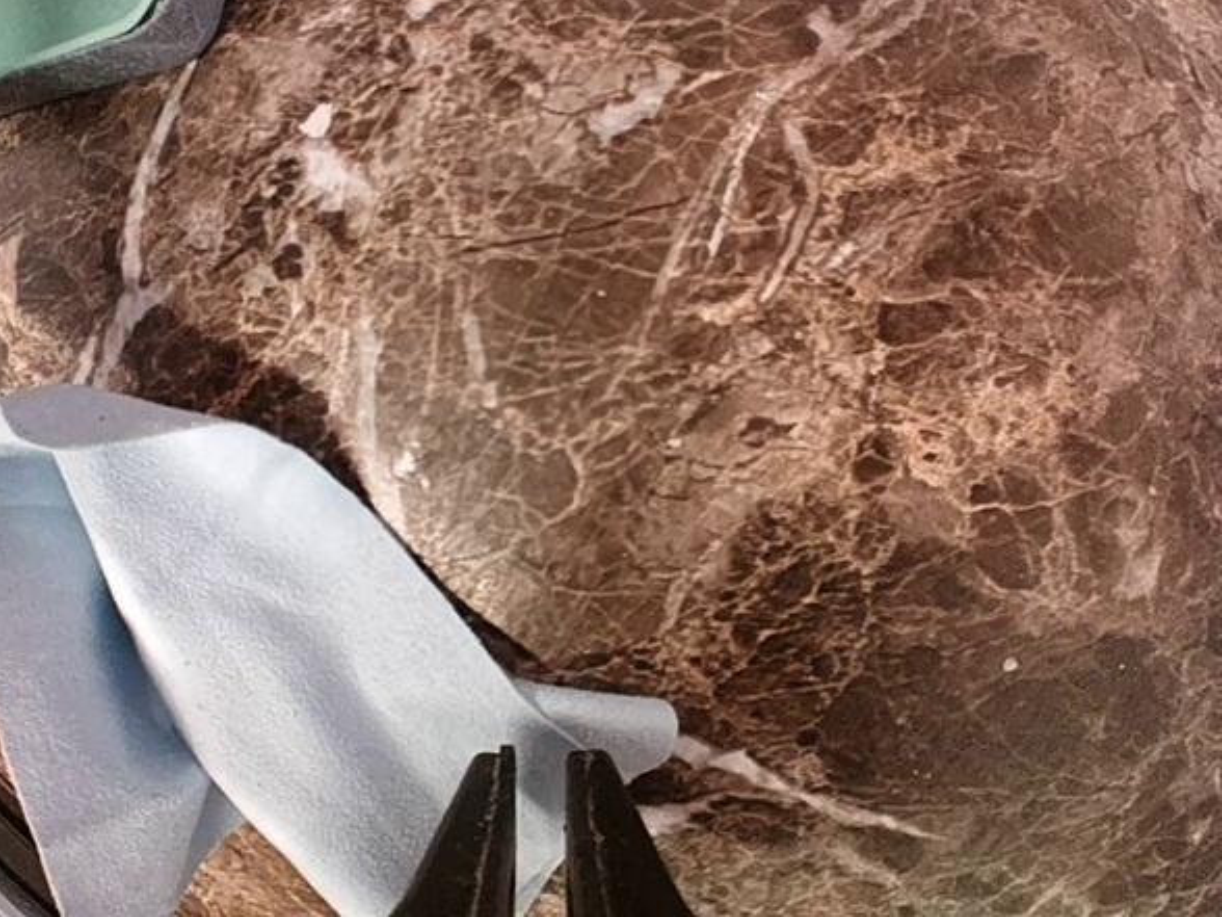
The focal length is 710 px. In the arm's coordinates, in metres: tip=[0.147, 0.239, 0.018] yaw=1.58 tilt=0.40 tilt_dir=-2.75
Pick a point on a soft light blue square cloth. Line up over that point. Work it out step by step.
Soft light blue square cloth: at (217, 647)
Where the gripper would land: (550, 747)
Gap right in the picture ≈ -0.047 m
Gap up in the picture ≈ 0.019 m
Picture right, in the arm's axes = (cos(yaw), sin(yaw)) = (cos(1.58), sin(1.58)) = (-0.009, 1.000)
Picture up, in the arm's axes = (-sin(yaw), cos(yaw)) = (-1.000, -0.009)
Move = gap right * picture right + gap up * picture up = -0.047 * (-0.009, 1.000) + 0.019 * (-1.000, -0.009) = (-0.019, -0.047) m
Target = tip + move = (0.147, 0.239) + (-0.019, -0.047) = (0.128, 0.192) m
Length of the move = sqrt((-0.019)^2 + (-0.047)^2) = 0.051 m
Already lined up (within 0.02 m)? 0.051 >= 0.02, so no
